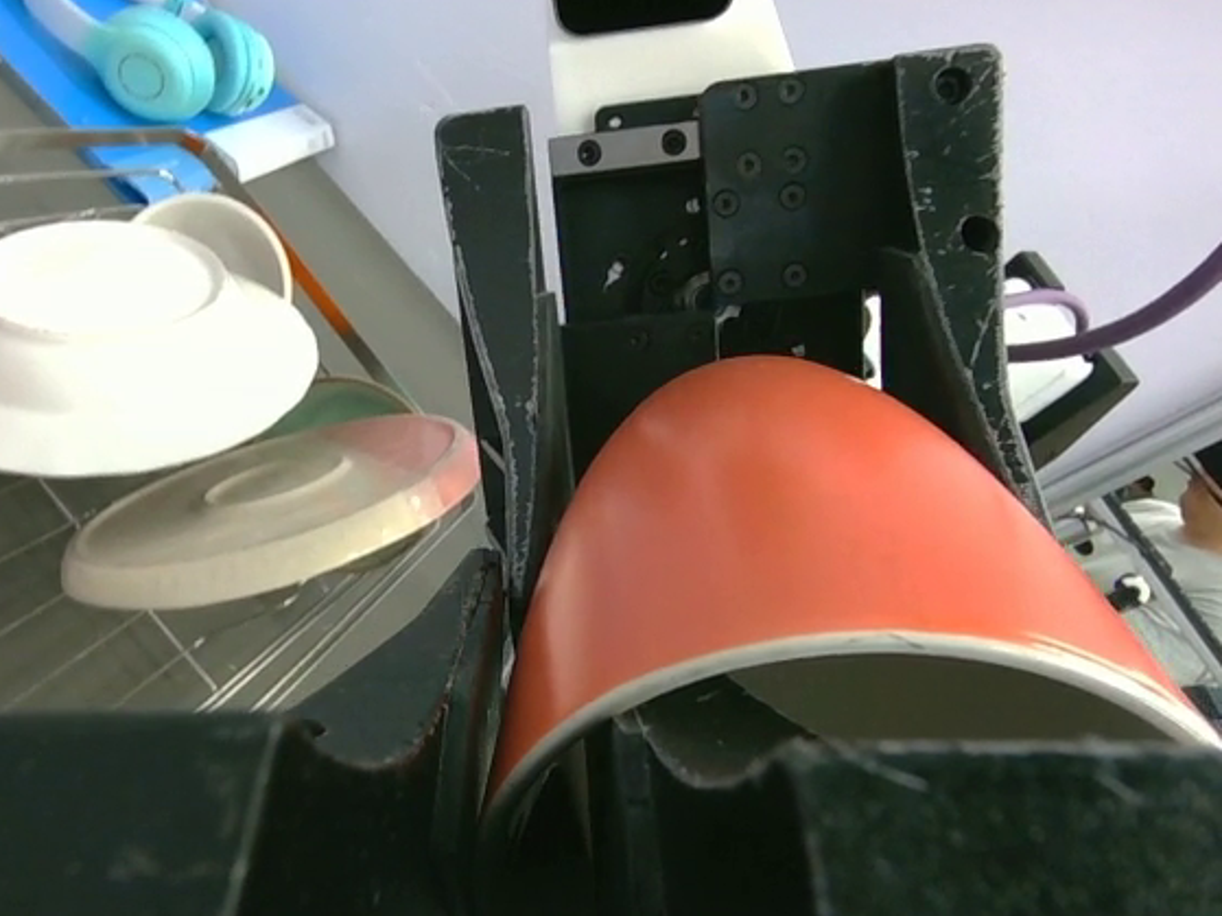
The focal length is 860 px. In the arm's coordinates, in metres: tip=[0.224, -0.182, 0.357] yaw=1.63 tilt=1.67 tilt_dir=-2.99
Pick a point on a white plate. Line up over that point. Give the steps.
White plate: pixel (97, 346)
Where the gripper would land: (539, 568)
Offset right in the picture ≈ -0.077 m
Offset up in the picture ≈ 0.212 m
Picture right, in the arm's axes = (cos(yaw), sin(yaw)) = (cos(1.63), sin(1.63)) = (-0.059, 0.998)
Picture up, in the arm's axes = (-sin(yaw), cos(yaw)) = (-0.998, -0.059)
Move = offset right × picture right + offset up × picture up = -0.077 × (-0.059, 0.998) + 0.212 × (-0.998, -0.059) = (-0.207, -0.089) m
Goal = tip + move = (0.224, -0.182) + (-0.207, -0.089) = (0.017, -0.271) m
Length of the move = √((-0.207)² + (-0.089)²) = 0.225 m
Lined up before moving (within 0.02 m)? 0.225 ≥ 0.02, so no
